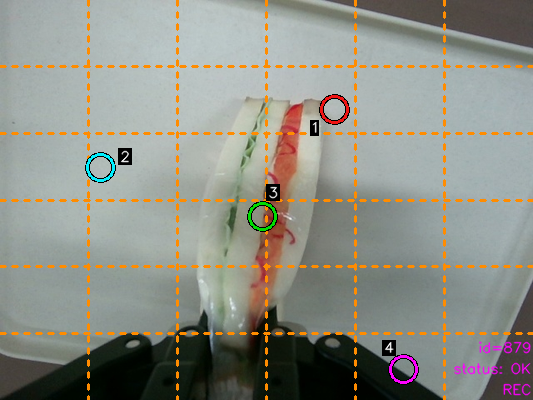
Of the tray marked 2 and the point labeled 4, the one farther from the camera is the point labeled 4.
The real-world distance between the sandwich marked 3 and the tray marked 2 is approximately 132 mm.
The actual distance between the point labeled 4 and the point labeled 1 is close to 205 mm.
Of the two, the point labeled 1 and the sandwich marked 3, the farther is the point labeled 1.
